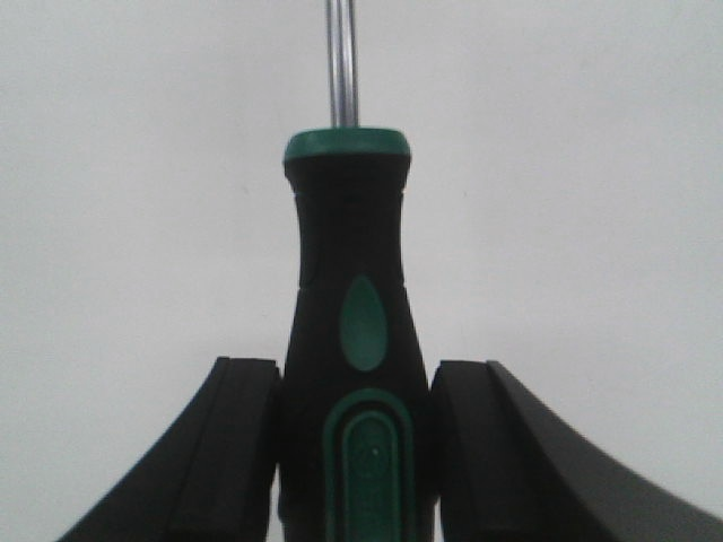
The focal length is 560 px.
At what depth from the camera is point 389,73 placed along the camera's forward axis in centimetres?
21.1

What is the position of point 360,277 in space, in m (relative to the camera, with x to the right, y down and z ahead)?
(0.000, 0.004, 0.099)

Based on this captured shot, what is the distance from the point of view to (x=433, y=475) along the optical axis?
0.321 ft

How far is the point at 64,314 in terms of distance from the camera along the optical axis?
217mm

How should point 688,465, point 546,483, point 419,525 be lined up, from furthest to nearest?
point 688,465
point 419,525
point 546,483

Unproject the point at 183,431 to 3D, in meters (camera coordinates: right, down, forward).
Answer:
(-0.027, 0.027, 0.084)

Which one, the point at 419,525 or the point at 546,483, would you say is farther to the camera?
the point at 419,525

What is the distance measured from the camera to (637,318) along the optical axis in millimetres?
208

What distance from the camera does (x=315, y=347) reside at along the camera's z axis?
0.10 meters

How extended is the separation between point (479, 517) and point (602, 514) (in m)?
0.02

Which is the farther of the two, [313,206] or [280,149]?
[280,149]

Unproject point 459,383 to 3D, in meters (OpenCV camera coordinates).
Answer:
(0.017, 0.022, 0.095)

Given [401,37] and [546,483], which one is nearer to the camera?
[546,483]

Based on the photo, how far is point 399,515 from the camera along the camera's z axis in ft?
0.31

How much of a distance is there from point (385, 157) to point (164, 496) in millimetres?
62

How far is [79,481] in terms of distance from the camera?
0.712 feet

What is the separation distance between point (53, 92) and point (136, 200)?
0.05m

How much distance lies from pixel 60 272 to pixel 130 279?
27 millimetres

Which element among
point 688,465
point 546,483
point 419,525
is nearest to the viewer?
point 546,483

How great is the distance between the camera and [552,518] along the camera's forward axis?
0.07 m

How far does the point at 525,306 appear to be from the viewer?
8.25 inches

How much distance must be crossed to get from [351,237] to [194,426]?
40 mm

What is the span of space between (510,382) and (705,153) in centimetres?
16.0
